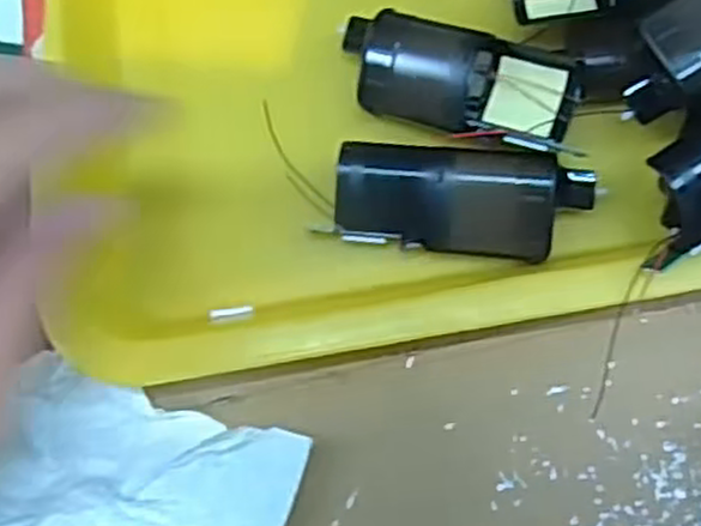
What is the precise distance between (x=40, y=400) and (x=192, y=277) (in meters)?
0.064

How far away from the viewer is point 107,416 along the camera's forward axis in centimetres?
31.5

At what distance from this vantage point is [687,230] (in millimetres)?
266

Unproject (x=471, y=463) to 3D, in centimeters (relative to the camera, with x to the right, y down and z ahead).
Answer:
(4.1, 6.6, 29.6)

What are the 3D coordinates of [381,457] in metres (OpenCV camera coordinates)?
(0.011, 0.065, 0.302)

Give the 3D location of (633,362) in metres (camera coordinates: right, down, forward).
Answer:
(0.097, 0.034, 0.296)

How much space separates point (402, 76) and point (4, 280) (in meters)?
0.153

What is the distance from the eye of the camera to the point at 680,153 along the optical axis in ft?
0.849

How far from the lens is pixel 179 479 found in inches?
11.33

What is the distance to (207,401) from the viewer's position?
0.317 m

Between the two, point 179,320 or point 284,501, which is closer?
point 284,501

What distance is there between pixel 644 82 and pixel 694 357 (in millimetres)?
96

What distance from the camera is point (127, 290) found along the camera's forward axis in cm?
31.7

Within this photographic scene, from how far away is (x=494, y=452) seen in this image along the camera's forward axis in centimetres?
29.6

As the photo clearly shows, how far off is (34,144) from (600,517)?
0.203m

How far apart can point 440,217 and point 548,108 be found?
0.181 feet

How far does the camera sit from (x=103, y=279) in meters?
0.315

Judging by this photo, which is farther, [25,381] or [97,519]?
[25,381]

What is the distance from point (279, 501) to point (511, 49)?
0.561ft

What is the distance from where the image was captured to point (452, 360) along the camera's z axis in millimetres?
303

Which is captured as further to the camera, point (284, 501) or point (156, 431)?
point (156, 431)
